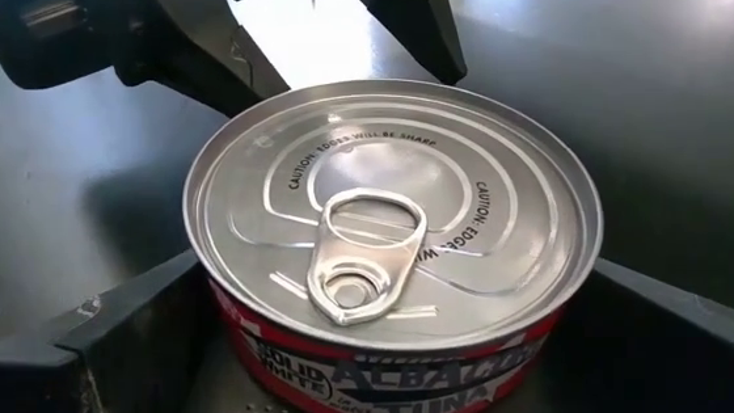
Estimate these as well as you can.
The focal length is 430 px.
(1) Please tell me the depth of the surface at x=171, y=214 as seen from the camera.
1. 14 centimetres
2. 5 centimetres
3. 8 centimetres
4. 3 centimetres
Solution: 1.
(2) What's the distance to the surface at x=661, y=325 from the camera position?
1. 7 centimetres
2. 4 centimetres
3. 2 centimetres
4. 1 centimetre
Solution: 1.
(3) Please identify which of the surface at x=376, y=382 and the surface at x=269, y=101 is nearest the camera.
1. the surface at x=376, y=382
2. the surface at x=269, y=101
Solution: 1.
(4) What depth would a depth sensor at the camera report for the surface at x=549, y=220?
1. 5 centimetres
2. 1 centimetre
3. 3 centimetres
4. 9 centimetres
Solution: 4.
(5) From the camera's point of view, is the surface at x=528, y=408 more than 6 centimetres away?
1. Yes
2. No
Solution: 1.
